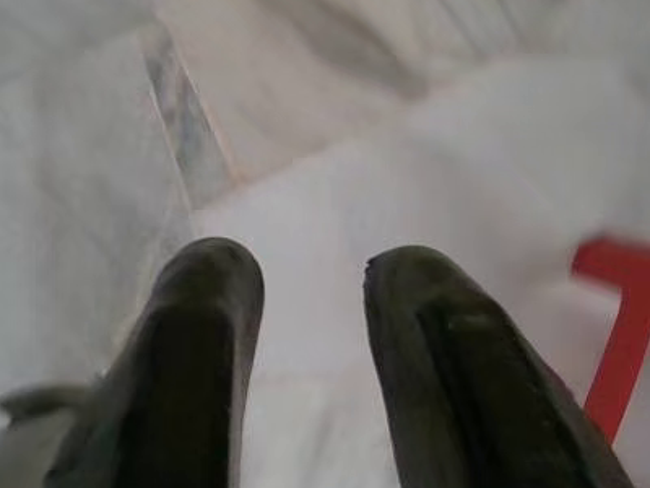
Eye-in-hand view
What is the direct line distance between the spot at pixel (129, 25) and the spot at pixel (332, 200)? I need it in cm.
28.2 centimetres.
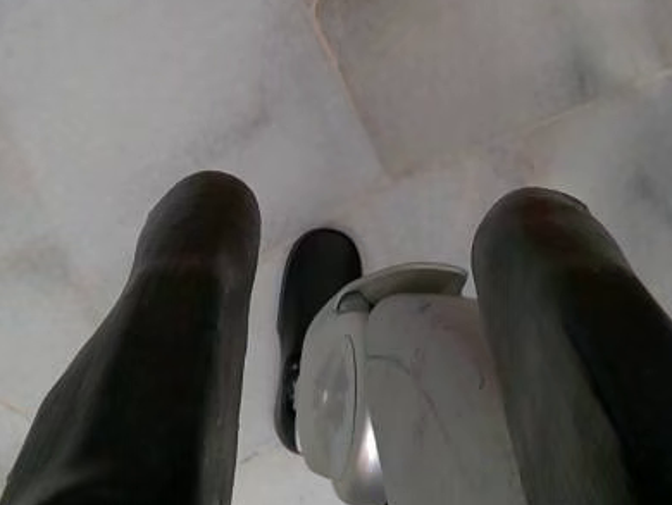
What is the direct line distance between the spot at pixel (603, 100) and the spot at pixel (0, 426)? I need it in cm.
62.9 centimetres.
